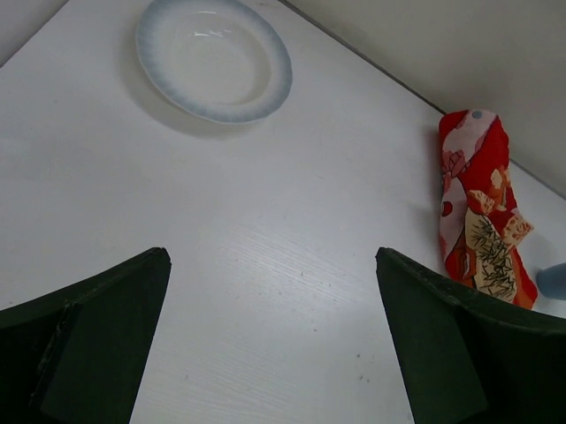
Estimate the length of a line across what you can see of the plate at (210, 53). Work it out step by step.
True size ≈ 20.5 cm
Opposite edges: (141, 61), (290, 61)
Size in the image = 290 − 141 = 149 px
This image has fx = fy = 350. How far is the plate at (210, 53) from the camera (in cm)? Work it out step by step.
Distance = focal length × true size / size in the image = 350 × 20.5 / 149 = 48.2 cm
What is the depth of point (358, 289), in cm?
47.5
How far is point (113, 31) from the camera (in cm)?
44.4
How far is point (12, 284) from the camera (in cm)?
32.7
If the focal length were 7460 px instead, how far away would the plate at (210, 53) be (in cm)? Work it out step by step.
Distance = focal length × true size / size in the image = 7460 × 20.5 / 149 = 1026.4 cm
